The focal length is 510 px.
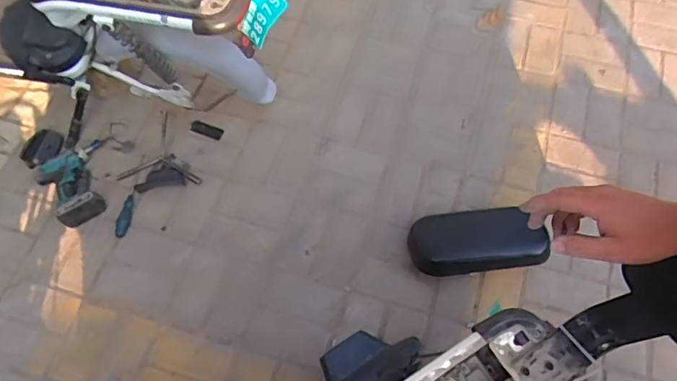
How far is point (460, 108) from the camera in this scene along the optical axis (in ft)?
4.716

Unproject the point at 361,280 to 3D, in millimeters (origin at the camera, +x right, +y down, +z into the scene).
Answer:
(54, 215, 1208)

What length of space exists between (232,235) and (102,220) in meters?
0.328

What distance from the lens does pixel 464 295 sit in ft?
3.911

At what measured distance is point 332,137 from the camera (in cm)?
135.0

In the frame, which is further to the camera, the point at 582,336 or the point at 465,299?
the point at 465,299

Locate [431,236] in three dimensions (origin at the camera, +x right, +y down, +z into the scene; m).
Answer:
(0.213, 0.105, 1.162)

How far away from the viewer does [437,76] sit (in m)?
1.360

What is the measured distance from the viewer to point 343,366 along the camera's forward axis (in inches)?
35.60

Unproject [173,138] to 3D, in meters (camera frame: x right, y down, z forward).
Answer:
(-0.443, -0.139, 1.358)

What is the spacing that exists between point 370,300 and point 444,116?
577 mm

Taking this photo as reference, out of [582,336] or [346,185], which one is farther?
[346,185]

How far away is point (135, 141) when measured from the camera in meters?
1.361

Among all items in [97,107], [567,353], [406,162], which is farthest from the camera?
[97,107]

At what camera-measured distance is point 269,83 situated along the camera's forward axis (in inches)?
51.77

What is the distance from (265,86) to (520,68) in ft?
2.369

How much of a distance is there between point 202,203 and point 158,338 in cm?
33.7

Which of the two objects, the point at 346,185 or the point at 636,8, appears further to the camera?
the point at 636,8

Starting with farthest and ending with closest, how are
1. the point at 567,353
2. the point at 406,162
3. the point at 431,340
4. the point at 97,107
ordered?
the point at 97,107 → the point at 406,162 → the point at 431,340 → the point at 567,353

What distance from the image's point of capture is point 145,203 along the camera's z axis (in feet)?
4.184

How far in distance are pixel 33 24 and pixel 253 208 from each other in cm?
66.1

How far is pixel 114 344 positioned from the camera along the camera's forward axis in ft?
3.772

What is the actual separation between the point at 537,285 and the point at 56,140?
128.6cm
